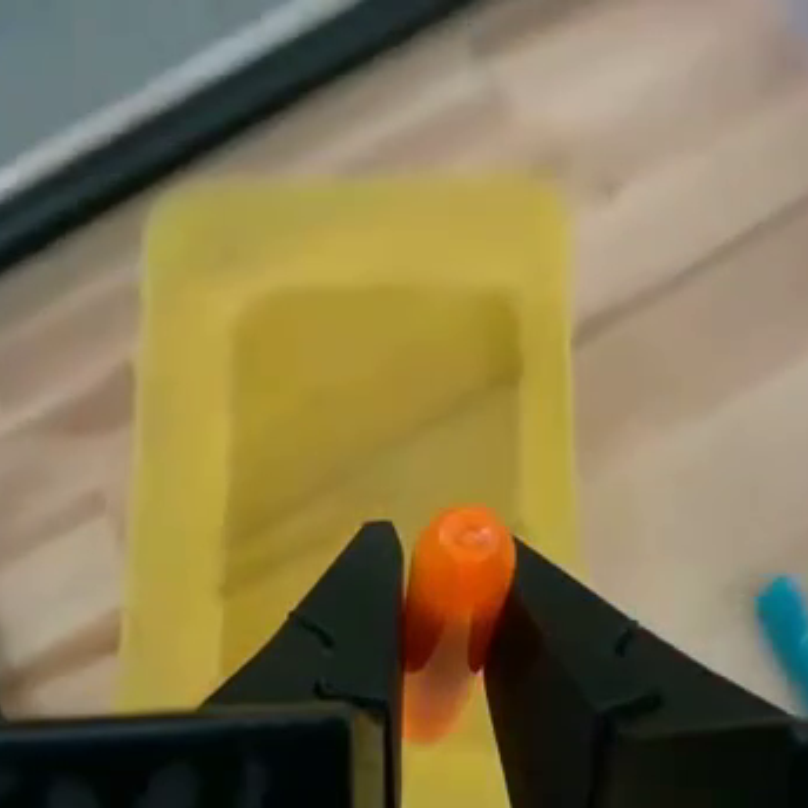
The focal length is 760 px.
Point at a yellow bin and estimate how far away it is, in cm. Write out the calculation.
Position in the image: (355, 353)
Edge pixels: (136, 446), (573, 440)
Size in the image = √((573 − 136)² + (446 − 440)²) = 437 px
Real size ≈ 16.1 cm
Depth = focal length × real size / size in the image = 760 × 16.1 / 437 = 28.0 cm
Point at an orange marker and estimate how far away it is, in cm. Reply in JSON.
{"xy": [449, 583], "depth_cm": 8.1}
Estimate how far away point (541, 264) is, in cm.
28.3
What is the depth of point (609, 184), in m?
0.29
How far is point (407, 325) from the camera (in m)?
0.28
